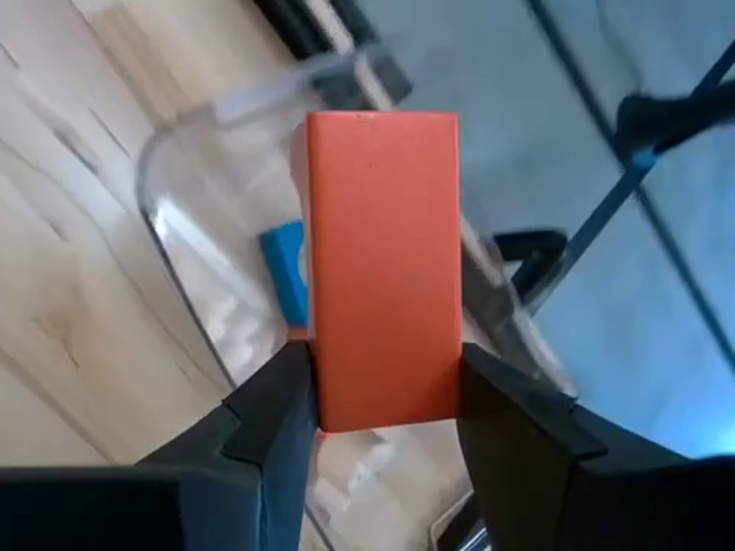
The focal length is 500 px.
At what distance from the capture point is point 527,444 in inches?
2.69

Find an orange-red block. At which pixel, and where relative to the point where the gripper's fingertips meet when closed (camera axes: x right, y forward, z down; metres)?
[385,268], offset (-0.001, -0.016, -0.020)

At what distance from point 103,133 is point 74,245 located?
0.065m

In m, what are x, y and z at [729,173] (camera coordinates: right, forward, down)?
(1.162, 1.660, -0.328)

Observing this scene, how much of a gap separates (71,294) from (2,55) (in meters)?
0.129

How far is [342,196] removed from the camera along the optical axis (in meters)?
0.091

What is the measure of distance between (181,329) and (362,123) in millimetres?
234

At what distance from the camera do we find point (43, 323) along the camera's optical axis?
0.253 meters

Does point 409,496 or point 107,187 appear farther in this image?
point 409,496

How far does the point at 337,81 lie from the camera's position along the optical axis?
0.331m

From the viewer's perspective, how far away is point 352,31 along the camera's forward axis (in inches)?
13.10

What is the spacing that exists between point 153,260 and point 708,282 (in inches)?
68.71

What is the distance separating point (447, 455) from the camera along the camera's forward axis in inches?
15.04

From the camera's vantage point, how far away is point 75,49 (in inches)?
10.35

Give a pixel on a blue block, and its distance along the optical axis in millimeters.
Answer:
(285, 268), 290 millimeters

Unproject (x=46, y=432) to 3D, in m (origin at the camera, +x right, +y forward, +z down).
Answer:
(-0.171, 0.252, 0.084)

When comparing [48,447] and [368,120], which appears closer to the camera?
[368,120]

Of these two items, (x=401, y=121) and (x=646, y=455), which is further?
(x=401, y=121)

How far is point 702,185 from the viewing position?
1.580 meters
